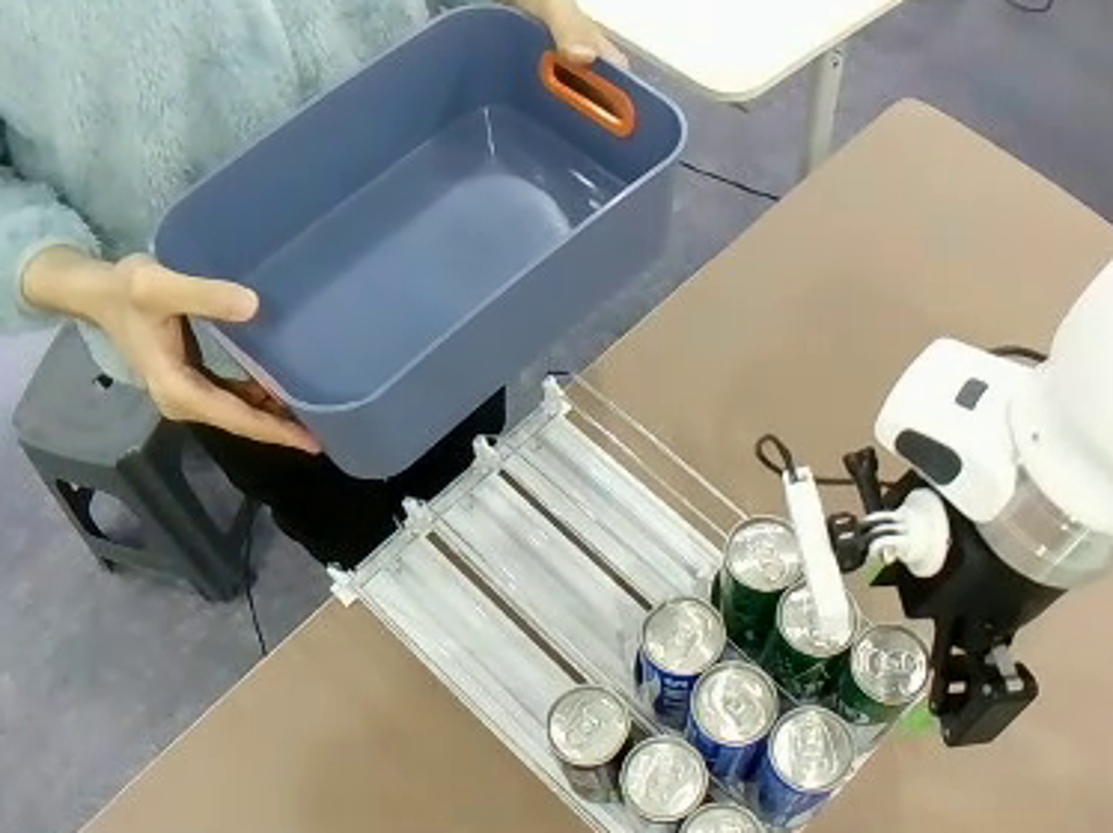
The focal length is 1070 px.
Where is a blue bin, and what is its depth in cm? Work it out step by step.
Location: (412, 248)
Edge pixels: (249, 368), (621, 71)
Apparent span = √((621 - 249)² + (368 - 71)²) = 476 px
True span ≈ 29.7 cm
Distance from the camera = focal length × true span / apparent span = 1070 × 29.7 / 476 = 66.8 cm
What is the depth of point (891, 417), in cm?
44.8
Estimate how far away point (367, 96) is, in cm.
62.5
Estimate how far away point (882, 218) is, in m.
0.925
